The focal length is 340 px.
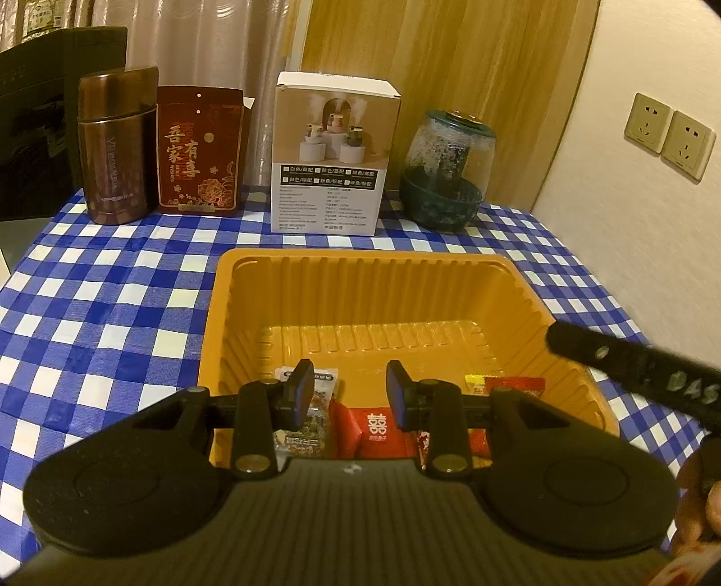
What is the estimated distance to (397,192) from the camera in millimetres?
508

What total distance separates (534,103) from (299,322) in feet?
1.82

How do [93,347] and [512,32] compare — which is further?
[512,32]

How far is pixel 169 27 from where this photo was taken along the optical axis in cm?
83.5

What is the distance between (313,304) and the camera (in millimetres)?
291

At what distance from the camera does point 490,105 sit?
478mm

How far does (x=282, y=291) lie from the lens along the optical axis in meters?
0.28

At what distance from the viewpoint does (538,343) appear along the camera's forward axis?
0.26 metres

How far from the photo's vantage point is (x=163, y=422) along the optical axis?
0.07 meters

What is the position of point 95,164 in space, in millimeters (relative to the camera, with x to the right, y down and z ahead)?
(-307, -145, 298)

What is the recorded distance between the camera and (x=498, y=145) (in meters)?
0.53

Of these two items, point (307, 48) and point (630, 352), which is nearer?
point (630, 352)

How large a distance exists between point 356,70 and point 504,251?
0.35 meters

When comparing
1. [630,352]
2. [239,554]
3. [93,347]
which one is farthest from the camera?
[93,347]

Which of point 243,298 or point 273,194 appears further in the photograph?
point 273,194

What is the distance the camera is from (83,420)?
17.1 cm

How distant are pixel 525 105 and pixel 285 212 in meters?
0.46

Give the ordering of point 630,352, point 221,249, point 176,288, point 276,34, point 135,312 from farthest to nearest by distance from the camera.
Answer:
point 276,34
point 221,249
point 176,288
point 135,312
point 630,352

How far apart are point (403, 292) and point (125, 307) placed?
0.856ft

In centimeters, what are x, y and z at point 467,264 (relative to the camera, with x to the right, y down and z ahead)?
(11.0, -2.0, 30.6)

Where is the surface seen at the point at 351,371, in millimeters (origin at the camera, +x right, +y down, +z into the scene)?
(0, 70, 269)

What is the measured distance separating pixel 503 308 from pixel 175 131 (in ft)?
1.33

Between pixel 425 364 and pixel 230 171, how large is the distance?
30.8 cm
